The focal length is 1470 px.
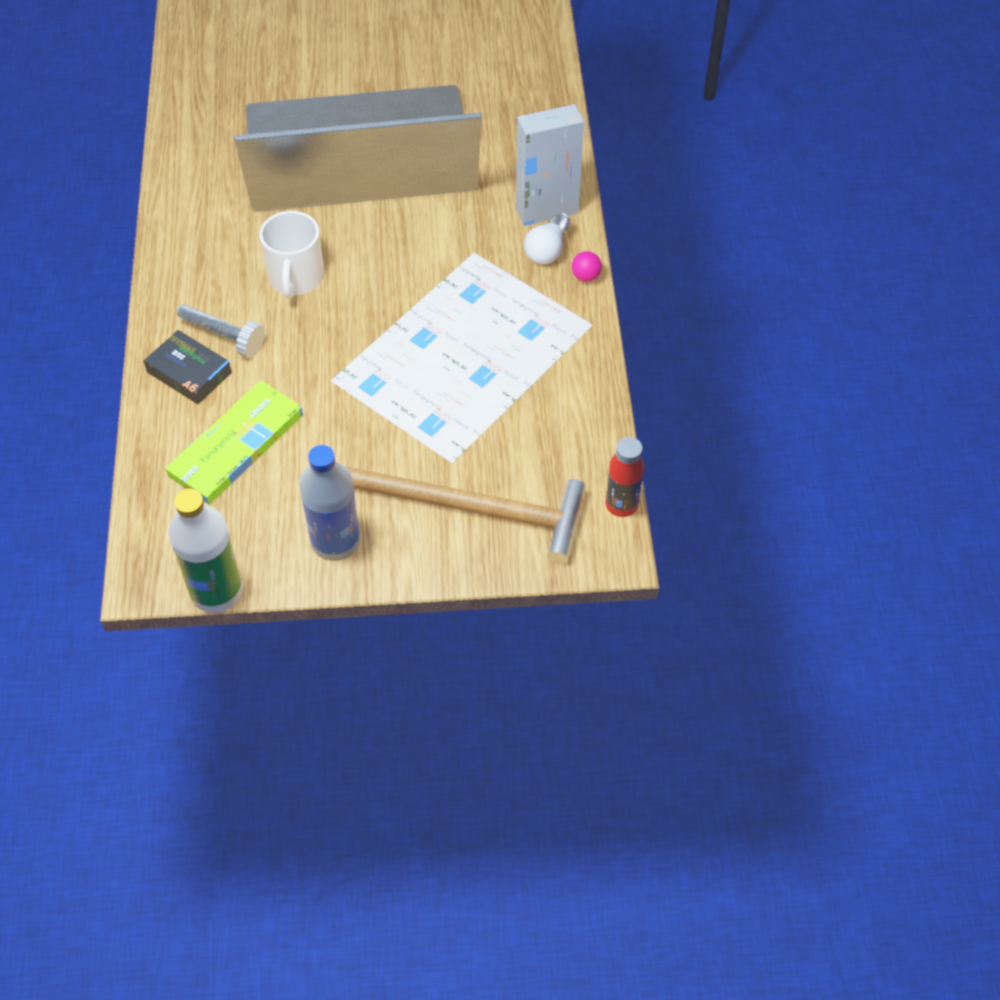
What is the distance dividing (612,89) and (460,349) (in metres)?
1.709

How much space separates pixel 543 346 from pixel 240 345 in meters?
0.404

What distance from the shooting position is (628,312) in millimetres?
3089

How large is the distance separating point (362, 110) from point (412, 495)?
0.714 metres

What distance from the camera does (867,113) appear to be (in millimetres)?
3431

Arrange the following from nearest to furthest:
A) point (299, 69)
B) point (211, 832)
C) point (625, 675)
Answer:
point (299, 69) < point (211, 832) < point (625, 675)

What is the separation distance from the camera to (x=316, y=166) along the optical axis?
6.611 feet

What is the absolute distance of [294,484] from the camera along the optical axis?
185.8 cm

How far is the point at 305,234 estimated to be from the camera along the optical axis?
2.039 metres

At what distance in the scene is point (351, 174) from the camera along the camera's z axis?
2050 millimetres

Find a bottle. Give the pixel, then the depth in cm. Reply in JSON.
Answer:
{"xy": [204, 554], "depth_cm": 164.8}

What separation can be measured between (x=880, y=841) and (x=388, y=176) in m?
1.349

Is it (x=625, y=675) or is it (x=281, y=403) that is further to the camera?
(x=625, y=675)

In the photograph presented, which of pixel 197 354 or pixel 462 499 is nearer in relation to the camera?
pixel 462 499

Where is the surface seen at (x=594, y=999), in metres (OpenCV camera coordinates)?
(0.148, 0.783, 2.303)

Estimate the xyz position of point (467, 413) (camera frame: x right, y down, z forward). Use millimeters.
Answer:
(-43, -113, 1921)

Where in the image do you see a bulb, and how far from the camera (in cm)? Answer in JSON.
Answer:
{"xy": [547, 239], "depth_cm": 202.7}

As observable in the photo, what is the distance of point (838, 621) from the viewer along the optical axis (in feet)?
8.791

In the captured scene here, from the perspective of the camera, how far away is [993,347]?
3.040 metres
